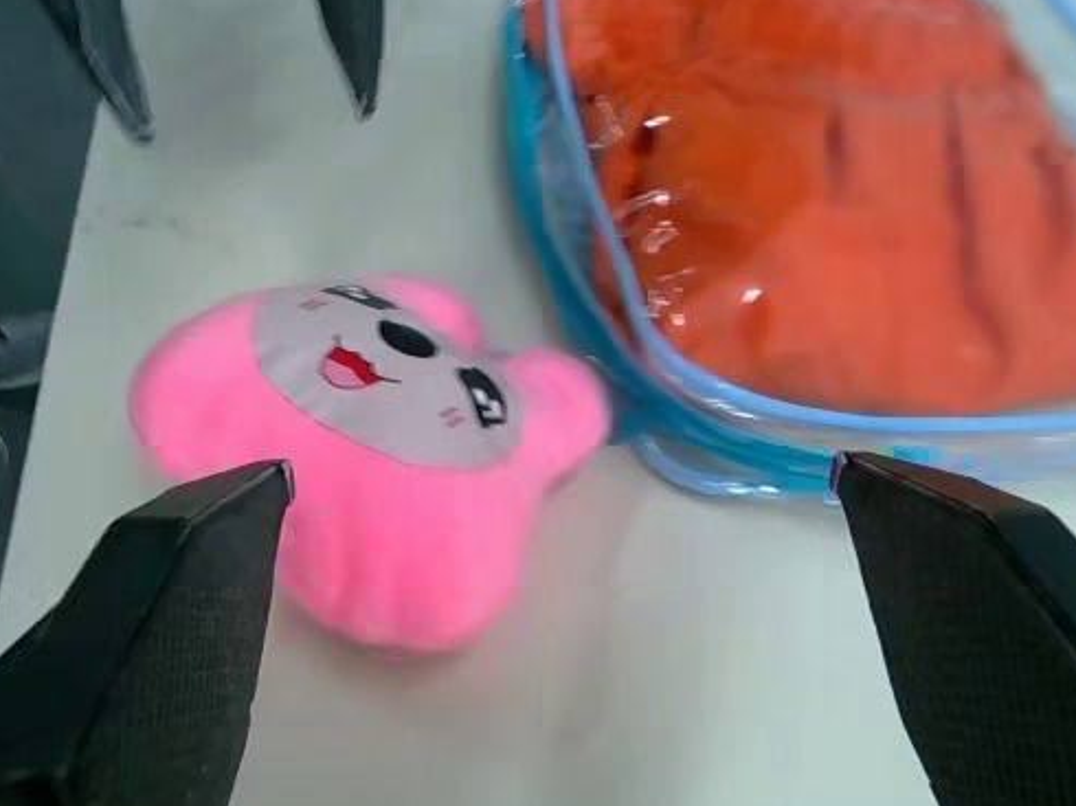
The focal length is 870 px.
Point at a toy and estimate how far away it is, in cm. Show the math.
Location: (422, 442)
Edges: (174, 330), (526, 537)
Apparent size = √((526 - 174)² + (537 - 330)²) = 408 px
Real size ≈ 8.6 cm
Distance = focal length · real size / apparent size = 870 · 8.6 / 408 = 18.3 cm
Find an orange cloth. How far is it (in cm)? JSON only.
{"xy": [866, 225], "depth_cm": 24.5}
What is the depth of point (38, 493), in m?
0.22
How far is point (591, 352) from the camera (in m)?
0.24
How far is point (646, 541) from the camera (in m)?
0.22
